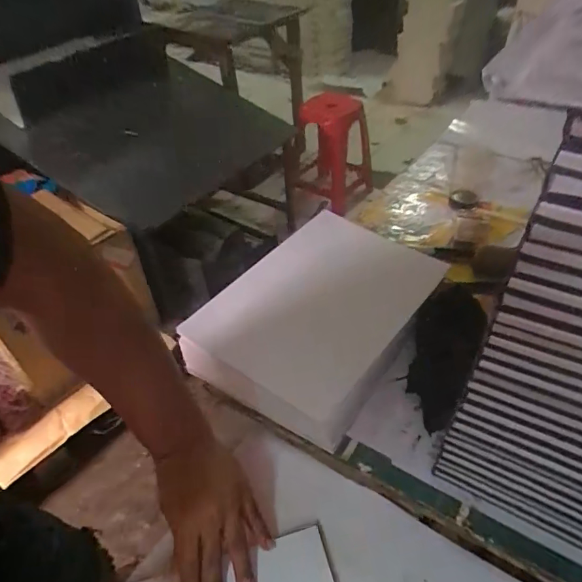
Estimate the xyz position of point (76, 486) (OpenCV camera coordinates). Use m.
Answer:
(-0.593, 0.541, 1.253)

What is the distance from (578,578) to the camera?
1.182 feet

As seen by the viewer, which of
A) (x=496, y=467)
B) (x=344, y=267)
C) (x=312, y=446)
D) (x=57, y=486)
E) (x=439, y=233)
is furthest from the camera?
(x=57, y=486)

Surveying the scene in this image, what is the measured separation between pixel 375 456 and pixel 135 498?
1.049 m

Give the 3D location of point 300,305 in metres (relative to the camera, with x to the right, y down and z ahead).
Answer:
(0.013, 0.019, 0.566)

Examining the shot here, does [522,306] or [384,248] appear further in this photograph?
[384,248]

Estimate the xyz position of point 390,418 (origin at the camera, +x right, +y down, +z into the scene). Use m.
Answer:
(0.108, 0.138, 0.482)

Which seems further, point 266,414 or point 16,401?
point 16,401

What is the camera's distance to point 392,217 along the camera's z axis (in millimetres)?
789

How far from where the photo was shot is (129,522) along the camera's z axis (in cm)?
121.9

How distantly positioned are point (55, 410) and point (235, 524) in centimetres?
110.8

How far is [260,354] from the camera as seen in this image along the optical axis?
1.709 feet

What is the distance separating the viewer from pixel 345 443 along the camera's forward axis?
0.469 meters

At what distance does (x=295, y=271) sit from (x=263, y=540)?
0.314 metres

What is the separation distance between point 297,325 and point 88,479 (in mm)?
1038

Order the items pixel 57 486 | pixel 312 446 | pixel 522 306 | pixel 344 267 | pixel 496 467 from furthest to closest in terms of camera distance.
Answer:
1. pixel 57 486
2. pixel 344 267
3. pixel 312 446
4. pixel 496 467
5. pixel 522 306

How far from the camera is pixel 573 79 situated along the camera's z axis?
6.63 inches

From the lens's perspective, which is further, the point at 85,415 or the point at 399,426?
the point at 85,415

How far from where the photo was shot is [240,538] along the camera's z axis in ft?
1.347

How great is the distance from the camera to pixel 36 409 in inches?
51.79

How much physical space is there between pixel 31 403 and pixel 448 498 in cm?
126.9

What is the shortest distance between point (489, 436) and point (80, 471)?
1.248 meters

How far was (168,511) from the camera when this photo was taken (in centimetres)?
39.8
